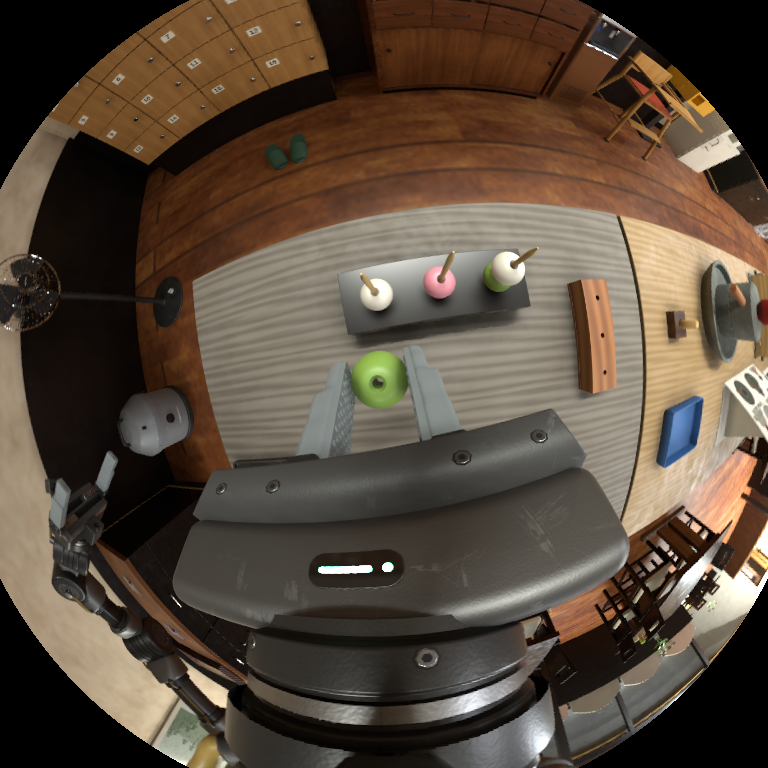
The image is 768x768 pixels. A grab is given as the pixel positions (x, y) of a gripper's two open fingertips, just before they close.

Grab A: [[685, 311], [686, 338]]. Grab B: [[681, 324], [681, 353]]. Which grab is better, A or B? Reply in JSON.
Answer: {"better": "A", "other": "finger_hits_object"}

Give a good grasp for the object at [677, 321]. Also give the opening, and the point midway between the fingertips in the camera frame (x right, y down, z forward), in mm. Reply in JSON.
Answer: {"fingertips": [[683, 309], [687, 339]], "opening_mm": 55, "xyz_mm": [543, -108, 225]}

